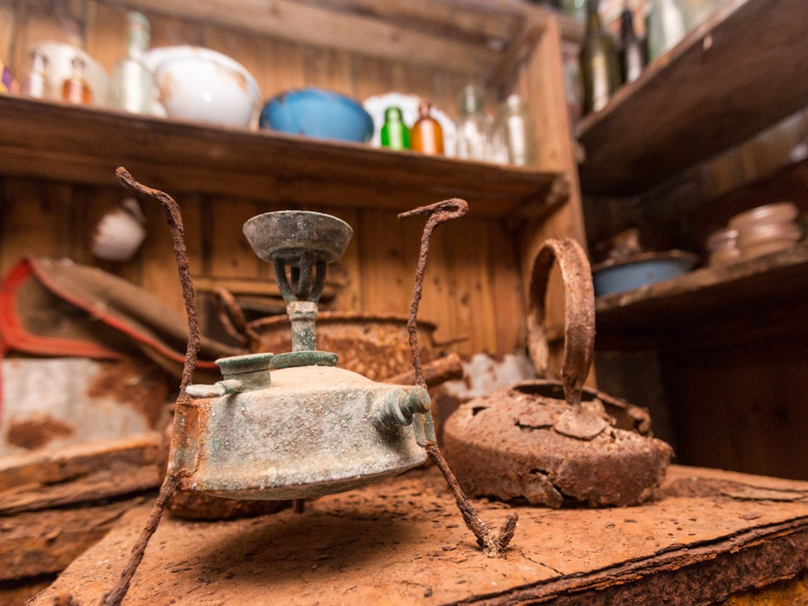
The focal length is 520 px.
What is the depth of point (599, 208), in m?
1.190
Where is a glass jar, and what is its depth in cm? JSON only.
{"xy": [472, 125], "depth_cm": 91.9}
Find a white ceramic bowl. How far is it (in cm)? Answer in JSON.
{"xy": [204, 86], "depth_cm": 69.7}
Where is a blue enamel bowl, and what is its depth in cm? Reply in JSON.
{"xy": [318, 115], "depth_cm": 75.7}
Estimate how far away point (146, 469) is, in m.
0.686
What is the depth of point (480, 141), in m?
0.913
